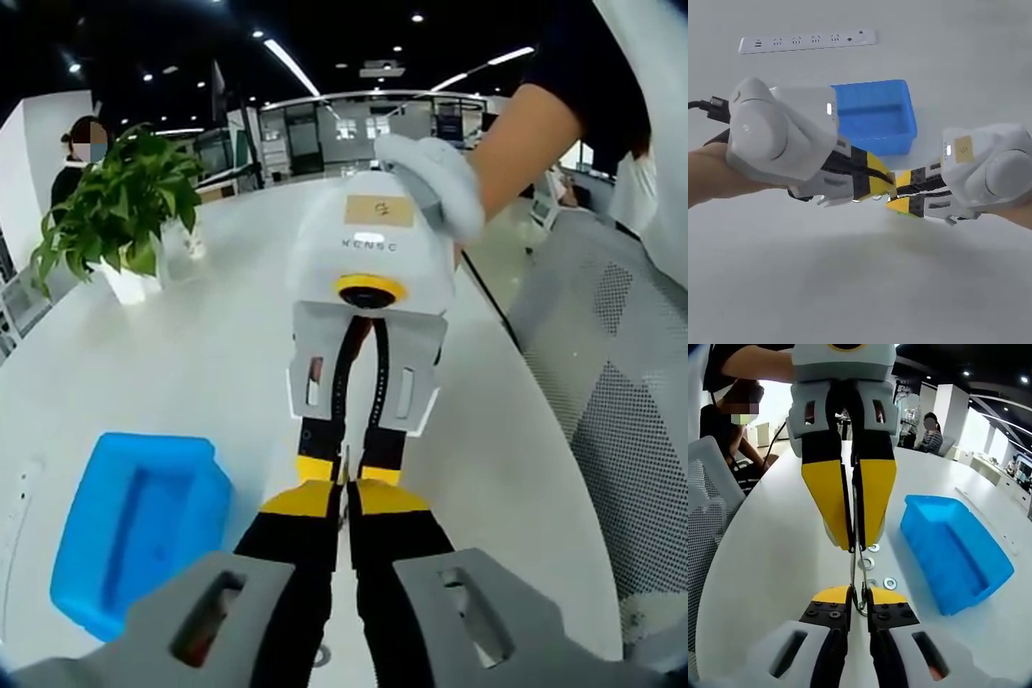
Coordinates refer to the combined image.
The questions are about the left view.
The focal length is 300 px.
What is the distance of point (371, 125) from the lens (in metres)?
4.566

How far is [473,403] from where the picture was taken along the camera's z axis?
9.71 inches

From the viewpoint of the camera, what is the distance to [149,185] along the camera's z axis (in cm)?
37.9

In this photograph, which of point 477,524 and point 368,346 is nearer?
point 477,524

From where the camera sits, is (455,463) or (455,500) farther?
(455,463)

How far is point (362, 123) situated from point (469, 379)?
19.534ft

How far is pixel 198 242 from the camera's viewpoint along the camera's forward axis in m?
0.629

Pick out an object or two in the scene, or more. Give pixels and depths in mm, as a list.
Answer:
- potted plant [121,206]: 321 mm
- container [143,524]: 173 mm

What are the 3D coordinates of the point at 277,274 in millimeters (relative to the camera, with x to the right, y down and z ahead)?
(-114, -120, 503)

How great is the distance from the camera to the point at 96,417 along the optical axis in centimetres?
27.2

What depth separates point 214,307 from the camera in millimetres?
439

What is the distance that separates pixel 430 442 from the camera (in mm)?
223

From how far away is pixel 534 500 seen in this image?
0.165 metres

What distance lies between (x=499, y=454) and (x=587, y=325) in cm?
15.6

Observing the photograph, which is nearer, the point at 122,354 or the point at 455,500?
the point at 455,500

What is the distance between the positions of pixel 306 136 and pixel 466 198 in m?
5.984

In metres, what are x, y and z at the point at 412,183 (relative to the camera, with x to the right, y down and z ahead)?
(0.027, -0.064, 0.107)

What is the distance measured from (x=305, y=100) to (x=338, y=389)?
6.094 meters
